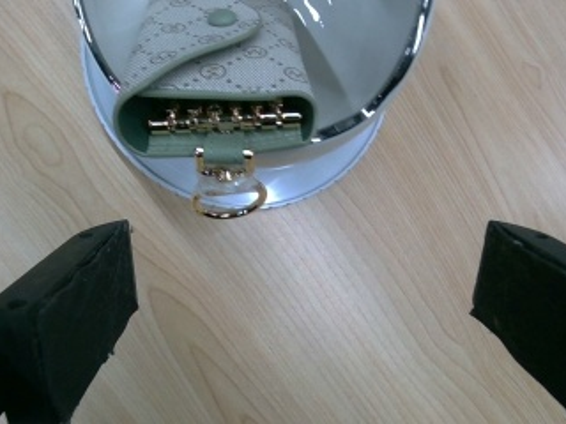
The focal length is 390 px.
Query: Please estimate how far point (377, 294) lies from the key case near (216, 80). Measure in centimetres.
Result: 16.6 cm
Query: Would you say point (227, 355) or point (264, 36) is farther from the camera?
Result: point (227, 355)
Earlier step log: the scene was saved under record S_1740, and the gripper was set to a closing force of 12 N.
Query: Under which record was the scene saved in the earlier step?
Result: The scene was saved under record S_1740.
Query: 5 cm: is the key case near (216, 80) farther than that from the camera? Yes or no?
Result: yes
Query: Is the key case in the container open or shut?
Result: Open
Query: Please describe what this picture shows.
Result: A grey and green key case with gold-coloured hardware rests in a silver-rimmed white container on a light wooden surface, with two black gripper fingers at the sides.
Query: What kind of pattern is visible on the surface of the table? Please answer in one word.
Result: Woodgrain
Query: How far is point (34, 156) to point (328, 306)? Measure in centimetres.
Result: 18.1 cm
